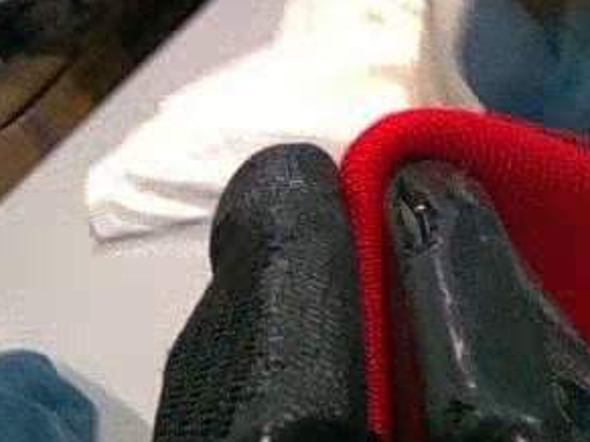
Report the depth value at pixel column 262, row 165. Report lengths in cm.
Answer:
Looks like 8.5 centimetres.
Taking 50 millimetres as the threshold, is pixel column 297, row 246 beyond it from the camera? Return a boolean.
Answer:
true
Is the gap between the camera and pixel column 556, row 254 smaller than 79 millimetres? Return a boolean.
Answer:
false
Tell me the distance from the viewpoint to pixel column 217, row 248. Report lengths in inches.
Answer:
It's roughly 3.1 inches from the lens.
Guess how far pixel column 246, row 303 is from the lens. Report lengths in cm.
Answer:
Maybe 6.7 centimetres.
